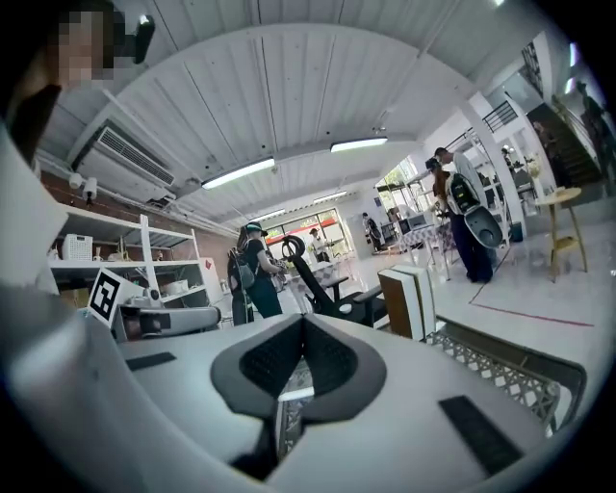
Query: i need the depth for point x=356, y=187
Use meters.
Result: Looks like 4.443 meters.
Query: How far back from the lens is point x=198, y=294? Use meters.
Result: Close to 1.944 meters.
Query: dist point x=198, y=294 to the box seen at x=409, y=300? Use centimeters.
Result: Estimated: 267.2 centimeters.
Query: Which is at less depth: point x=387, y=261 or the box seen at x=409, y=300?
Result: Looks like the box seen at x=409, y=300.
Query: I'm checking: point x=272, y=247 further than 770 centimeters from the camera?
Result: No
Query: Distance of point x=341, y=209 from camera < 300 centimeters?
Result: No
